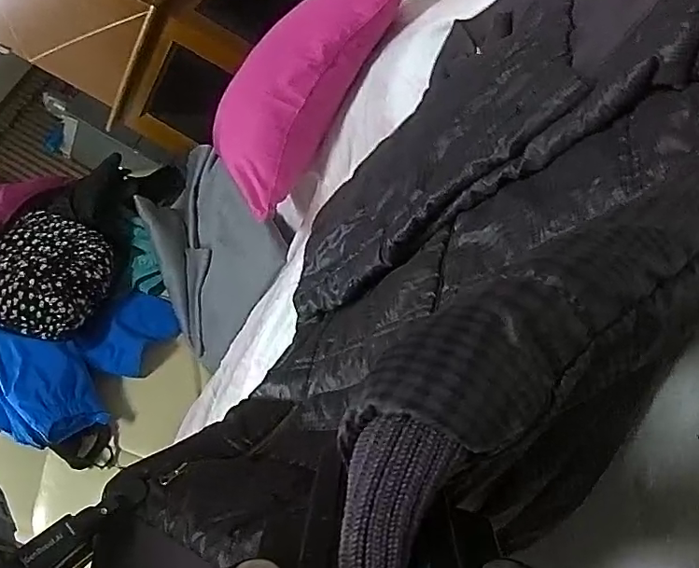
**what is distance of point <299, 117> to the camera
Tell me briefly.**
Somewhere near 773 mm.

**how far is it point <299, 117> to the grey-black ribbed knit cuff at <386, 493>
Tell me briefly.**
My estimate is 737 mm.

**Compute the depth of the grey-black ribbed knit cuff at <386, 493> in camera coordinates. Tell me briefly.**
It's about 90 mm away.

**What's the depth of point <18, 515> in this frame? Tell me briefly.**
It's about 946 mm away.

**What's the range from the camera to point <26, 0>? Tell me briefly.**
Depth: 1093 mm.

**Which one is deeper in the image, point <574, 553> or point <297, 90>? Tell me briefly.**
Point <297, 90> is further away.

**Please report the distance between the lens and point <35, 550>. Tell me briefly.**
Maybe 339 mm.

